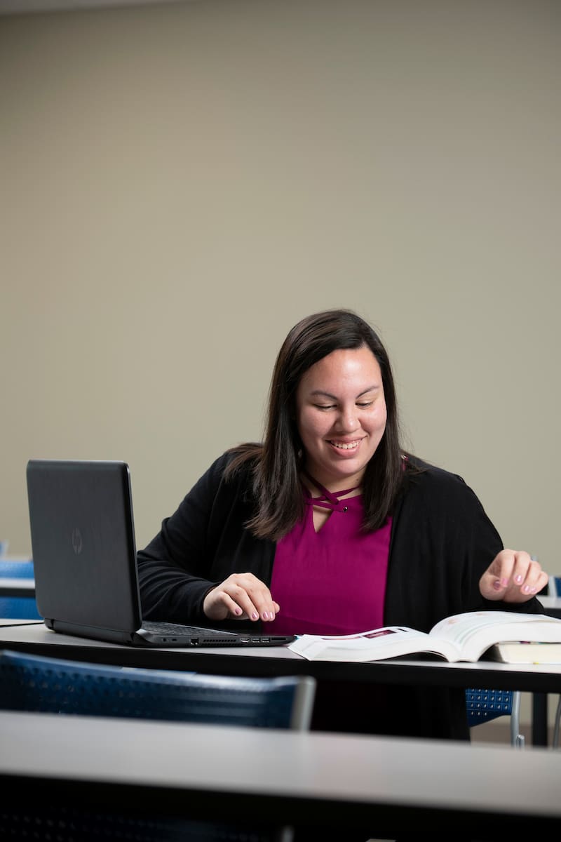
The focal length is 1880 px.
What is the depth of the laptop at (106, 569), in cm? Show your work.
Edge pixels: (29, 461), (292, 640)
True size ≈ 42.0 cm
Size in the image = √((292 − 29)² + (640 − 461)²) = 318 px
Depth = focal length × true size / size in the image = 1880 × 42.0 / 318 = 248.3 cm
